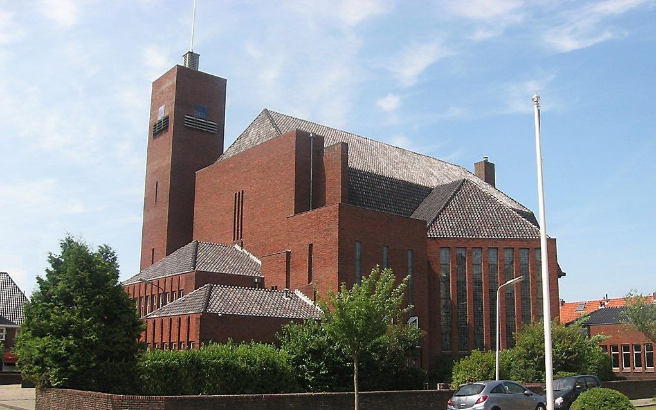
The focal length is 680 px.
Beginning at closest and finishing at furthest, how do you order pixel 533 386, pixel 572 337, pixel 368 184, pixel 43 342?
pixel 43 342
pixel 533 386
pixel 572 337
pixel 368 184

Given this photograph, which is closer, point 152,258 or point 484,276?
point 484,276

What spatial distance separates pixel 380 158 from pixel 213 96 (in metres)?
14.2

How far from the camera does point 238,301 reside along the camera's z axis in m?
32.8

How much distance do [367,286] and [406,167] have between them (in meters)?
29.2

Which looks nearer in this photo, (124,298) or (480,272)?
(124,298)

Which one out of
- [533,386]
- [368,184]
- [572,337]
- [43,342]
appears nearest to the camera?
[43,342]

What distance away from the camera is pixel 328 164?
138 feet

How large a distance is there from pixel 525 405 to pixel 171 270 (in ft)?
82.9

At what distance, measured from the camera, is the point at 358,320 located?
925 inches

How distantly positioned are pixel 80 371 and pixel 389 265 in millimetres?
19606

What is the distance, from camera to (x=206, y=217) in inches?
1897

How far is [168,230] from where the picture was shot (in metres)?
50.0

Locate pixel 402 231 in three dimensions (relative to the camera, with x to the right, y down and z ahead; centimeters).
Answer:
(436, 153, 3975)

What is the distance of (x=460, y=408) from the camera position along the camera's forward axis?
68.2ft

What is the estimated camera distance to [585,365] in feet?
123

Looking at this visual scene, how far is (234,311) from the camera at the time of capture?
104ft

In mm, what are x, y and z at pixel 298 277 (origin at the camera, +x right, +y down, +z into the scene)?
(-1637, 4047, 37844)

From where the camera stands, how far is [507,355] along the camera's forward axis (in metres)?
37.5

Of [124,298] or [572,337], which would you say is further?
[572,337]

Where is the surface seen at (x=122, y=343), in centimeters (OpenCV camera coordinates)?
(-721, 486, 2373)

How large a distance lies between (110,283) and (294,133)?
19.7 metres

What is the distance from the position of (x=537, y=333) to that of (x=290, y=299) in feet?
44.1
